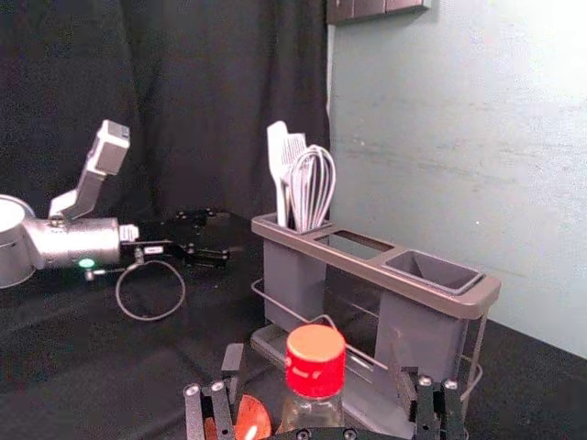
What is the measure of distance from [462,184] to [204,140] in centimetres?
60.8

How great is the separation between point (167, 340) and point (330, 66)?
802 millimetres

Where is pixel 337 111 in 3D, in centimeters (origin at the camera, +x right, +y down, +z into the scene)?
(12.3, -29.8, 98.0)

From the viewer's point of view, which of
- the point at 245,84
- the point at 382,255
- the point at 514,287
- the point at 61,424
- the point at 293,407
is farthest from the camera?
the point at 245,84

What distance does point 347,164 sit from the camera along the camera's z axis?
0.996m

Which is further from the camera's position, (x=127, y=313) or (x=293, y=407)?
(x=127, y=313)

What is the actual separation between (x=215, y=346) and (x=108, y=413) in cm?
12.9

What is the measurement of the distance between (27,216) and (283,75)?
0.705 meters

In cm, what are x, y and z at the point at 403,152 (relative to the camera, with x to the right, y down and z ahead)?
(26.3, -16.3, 86.2)

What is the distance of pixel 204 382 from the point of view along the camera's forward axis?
38.5 cm

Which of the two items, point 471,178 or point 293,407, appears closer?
point 293,407

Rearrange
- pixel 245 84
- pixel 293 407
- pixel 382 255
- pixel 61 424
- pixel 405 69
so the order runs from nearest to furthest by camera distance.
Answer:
pixel 293 407 < pixel 382 255 < pixel 61 424 < pixel 405 69 < pixel 245 84

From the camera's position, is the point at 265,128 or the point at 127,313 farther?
the point at 265,128

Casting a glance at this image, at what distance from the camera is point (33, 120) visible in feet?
2.241

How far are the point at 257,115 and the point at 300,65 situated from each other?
0.170 m

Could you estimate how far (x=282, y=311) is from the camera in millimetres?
390

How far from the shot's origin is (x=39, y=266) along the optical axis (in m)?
0.404

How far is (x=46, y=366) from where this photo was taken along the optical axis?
0.401m

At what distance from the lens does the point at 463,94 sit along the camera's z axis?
2.411 feet

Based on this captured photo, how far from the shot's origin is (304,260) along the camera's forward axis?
0.364m

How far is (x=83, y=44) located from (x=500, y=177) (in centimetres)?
85.5

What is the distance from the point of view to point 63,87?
693 millimetres

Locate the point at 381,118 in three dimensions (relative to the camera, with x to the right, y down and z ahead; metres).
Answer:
(0.217, -0.251, 0.886)
